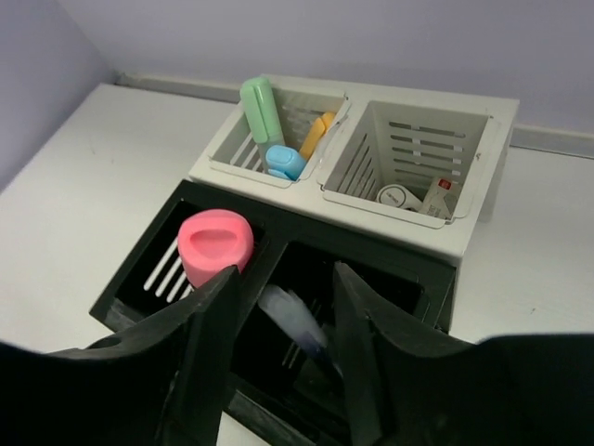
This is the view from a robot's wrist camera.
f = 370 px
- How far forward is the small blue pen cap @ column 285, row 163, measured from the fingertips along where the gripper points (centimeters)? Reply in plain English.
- Along the gripper's pointing direction, the small blue pen cap @ column 285, row 163 lies ahead of the fingertips by 9.1 cm.
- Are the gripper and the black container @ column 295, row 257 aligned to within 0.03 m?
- no
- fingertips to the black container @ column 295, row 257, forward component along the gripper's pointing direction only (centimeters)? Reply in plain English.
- The approach-axis offset between the TCP and the black container @ column 295, row 257 is 4.1 cm.
